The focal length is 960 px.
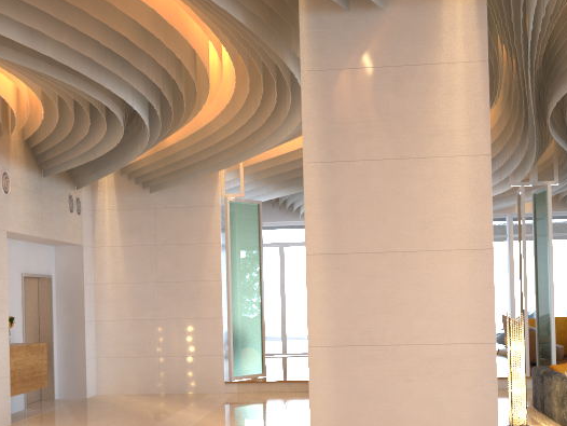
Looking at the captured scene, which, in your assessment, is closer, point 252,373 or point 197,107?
point 197,107

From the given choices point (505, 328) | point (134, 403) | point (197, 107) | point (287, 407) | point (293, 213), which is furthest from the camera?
point (293, 213)

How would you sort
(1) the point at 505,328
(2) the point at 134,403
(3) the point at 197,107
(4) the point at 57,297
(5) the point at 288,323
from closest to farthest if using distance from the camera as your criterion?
(3) the point at 197,107 → (2) the point at 134,403 → (4) the point at 57,297 → (1) the point at 505,328 → (5) the point at 288,323

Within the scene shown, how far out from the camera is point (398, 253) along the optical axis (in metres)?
6.46

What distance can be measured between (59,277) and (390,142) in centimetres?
1074

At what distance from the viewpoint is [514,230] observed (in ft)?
76.9

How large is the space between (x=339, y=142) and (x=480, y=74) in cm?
103

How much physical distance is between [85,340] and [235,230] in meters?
3.22

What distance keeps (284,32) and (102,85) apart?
2.36 meters

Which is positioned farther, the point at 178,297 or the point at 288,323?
the point at 288,323

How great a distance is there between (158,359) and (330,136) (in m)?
10.6

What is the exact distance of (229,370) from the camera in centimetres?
1639

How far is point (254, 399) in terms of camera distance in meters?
15.1

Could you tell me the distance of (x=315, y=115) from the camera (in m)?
6.59

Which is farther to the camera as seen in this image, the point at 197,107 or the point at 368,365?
the point at 197,107

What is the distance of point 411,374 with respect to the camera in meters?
6.38

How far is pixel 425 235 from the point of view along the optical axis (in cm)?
645

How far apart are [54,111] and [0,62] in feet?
10.7

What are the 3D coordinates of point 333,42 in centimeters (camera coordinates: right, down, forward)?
(34, -115, 662)

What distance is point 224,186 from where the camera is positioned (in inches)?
662

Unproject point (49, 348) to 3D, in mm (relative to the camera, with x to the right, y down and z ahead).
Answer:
(-3941, 2277, 15795)

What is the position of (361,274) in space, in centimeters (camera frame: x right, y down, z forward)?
(53, 42, 647)

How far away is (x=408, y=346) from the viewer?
21.0 ft
